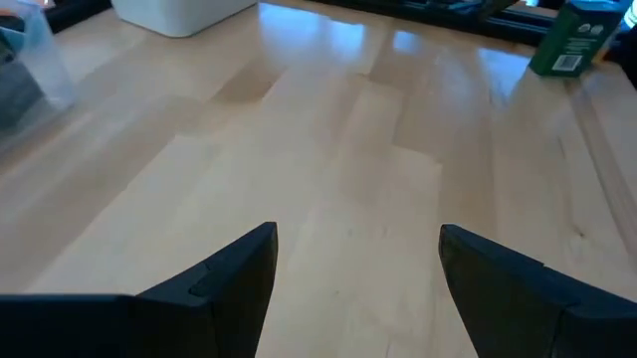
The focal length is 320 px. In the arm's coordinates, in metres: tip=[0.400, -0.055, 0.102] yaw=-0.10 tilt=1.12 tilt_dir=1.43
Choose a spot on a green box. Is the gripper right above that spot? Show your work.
Green box: at (575, 37)
Going straight down, the gripper lands at: (323, 342)
Gap right in the picture ≈ 0.286 m
Gap up in the picture ≈ 0.313 m
Picture right, in the arm's axes = (cos(yaw), sin(yaw)) = (cos(-0.10), sin(-0.10)) = (0.995, -0.100)
Picture up, in the arm's axes = (-sin(yaw), cos(yaw)) = (0.100, 0.995)
Move = gap right * picture right + gap up * picture up = 0.286 * (0.995, -0.100) + 0.313 * (0.100, 0.995) = (0.316, 0.283) m
Goal = tip + move = (0.400, -0.055) + (0.316, 0.283) = (0.716, 0.228) m
Length of the move = sqrt(0.316^2 + 0.283^2) = 0.424 m
Lined up (within 0.02 m)? 0.424 >= 0.02, so no
